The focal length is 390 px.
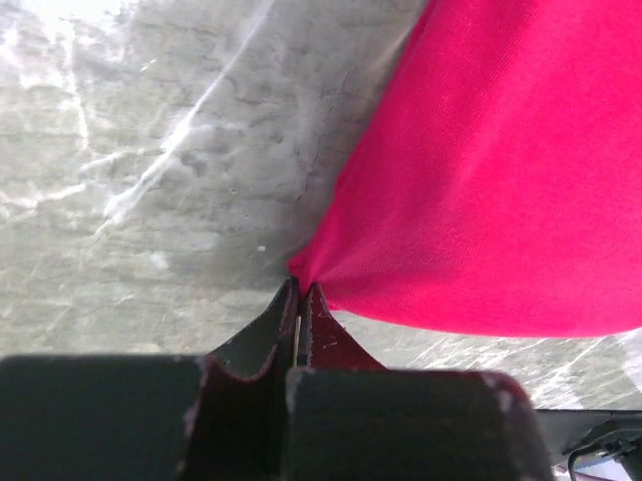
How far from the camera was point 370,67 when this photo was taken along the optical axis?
10.0cm

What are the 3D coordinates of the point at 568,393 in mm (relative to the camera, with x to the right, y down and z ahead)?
(193, 117, 302)

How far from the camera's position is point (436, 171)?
12.2 centimetres

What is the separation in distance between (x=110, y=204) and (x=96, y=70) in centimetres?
3.9

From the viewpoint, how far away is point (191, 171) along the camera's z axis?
4.40 inches

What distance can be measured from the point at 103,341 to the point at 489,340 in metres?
0.190

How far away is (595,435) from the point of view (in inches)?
15.15

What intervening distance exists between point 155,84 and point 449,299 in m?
0.135

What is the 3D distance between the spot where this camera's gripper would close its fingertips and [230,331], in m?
0.042

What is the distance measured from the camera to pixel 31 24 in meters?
0.081

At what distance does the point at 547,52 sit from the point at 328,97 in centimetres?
5.8

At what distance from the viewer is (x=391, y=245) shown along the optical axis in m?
0.140

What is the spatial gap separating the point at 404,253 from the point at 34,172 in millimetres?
117

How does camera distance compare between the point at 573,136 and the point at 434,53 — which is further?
the point at 573,136

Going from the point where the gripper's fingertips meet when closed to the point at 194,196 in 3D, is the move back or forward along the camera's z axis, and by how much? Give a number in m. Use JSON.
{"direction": "back", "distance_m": 0.031}

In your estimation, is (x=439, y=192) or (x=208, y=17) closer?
(x=208, y=17)

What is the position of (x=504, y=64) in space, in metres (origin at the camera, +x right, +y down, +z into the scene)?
(0.048, -0.047, 0.101)

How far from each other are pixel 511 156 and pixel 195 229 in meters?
0.104

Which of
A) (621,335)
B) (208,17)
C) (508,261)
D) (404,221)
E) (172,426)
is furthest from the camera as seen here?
(621,335)

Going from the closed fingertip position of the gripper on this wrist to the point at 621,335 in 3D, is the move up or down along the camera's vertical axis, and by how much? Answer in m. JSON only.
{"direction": "down", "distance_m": 0.040}

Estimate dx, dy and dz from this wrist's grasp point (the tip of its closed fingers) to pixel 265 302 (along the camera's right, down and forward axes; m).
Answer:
(-0.016, 0.006, 0.009)

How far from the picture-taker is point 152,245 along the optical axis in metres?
0.128

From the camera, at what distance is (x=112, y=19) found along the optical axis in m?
0.083

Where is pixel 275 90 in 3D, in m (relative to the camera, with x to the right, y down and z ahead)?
(-0.011, -0.039, 0.100)

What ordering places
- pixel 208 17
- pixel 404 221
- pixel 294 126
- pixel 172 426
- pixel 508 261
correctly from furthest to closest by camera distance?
pixel 508 261 > pixel 404 221 > pixel 294 126 > pixel 208 17 > pixel 172 426

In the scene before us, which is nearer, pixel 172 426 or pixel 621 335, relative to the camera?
pixel 172 426

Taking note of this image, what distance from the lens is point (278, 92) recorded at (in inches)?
3.96
